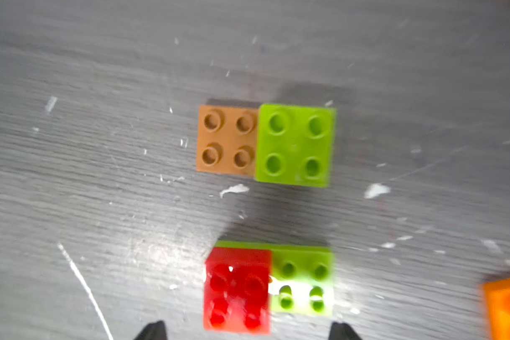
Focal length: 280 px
(1) Cropping slivers off the image's lower edge, which object is lost sooner, the lime green square studded brick located at (296, 145) or the lime green oblong studded brick located at (304, 285)?
Solution: the lime green oblong studded brick
(2) To wedge a folded napkin into the gap between the tan square studded brick located at (226, 139) and the lime green oblong studded brick located at (304, 285), which side of the lime green oblong studded brick located at (304, 285) should it go against, from the camera's view: right or left?
Solution: left
